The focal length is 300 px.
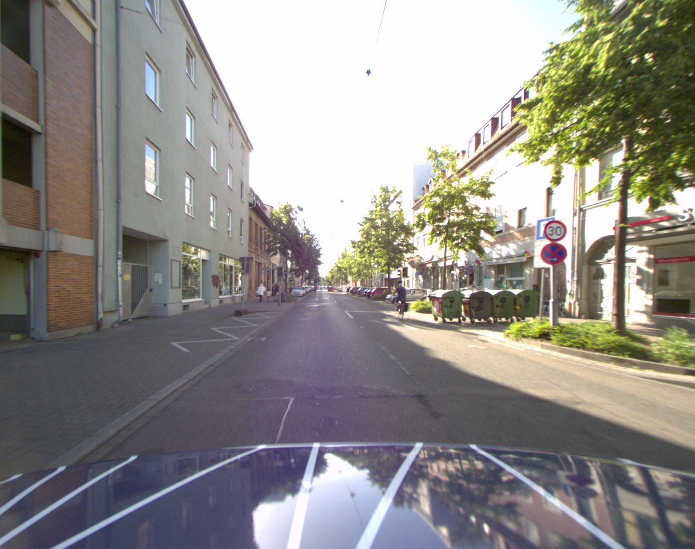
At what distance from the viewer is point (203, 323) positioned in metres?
11.5

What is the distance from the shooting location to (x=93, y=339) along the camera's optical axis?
7462 millimetres

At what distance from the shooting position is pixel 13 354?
222 inches

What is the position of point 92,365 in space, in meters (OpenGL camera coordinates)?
(-5.08, -1.79, -5.44)

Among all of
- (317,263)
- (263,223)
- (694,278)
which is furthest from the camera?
(317,263)

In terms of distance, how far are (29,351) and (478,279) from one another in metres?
26.3

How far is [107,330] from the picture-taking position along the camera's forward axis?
830 centimetres

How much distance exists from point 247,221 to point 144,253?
551 inches

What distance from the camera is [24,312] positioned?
6.32 metres

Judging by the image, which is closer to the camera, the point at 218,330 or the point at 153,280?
the point at 218,330

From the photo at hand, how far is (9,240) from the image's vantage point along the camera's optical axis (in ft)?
18.6

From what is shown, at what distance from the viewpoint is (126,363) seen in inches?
227

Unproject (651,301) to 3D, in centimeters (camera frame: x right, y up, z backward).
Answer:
(1132, -109, -1274)

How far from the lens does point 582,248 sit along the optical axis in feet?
52.6

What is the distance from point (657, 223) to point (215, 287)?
62.9ft

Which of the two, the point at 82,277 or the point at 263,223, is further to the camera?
the point at 263,223

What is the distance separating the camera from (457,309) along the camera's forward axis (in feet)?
45.4

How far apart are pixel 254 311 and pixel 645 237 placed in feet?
55.7

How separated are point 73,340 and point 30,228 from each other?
2895 millimetres

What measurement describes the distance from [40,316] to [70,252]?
1.73 m

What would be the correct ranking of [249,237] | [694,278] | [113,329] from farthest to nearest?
[249,237] → [694,278] → [113,329]

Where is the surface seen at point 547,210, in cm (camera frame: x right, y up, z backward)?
(1100, 350, -1856)

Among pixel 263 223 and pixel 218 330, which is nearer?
pixel 218 330
